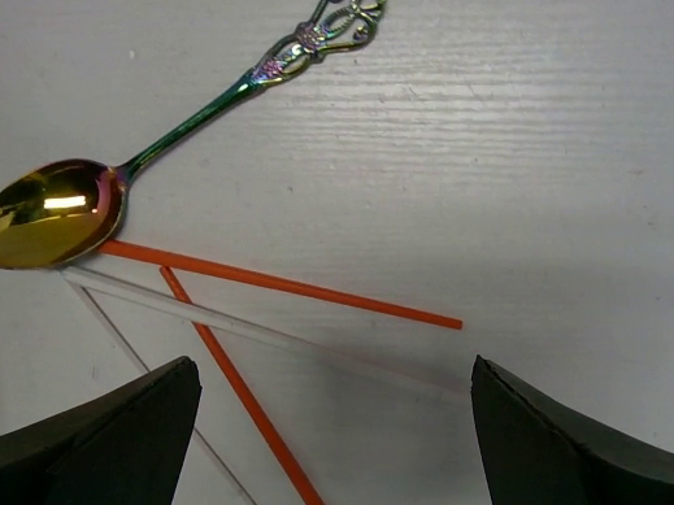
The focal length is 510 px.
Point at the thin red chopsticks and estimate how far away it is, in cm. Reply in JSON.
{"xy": [285, 286], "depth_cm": 23.2}
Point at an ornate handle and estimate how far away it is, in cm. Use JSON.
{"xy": [181, 126], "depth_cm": 21.9}
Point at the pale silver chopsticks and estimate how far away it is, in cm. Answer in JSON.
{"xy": [239, 323], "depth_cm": 23.9}
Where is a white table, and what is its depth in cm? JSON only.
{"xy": [590, 152], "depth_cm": 20.2}
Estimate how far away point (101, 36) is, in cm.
22.0
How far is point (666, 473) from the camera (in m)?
0.07
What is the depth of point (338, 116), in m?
0.21
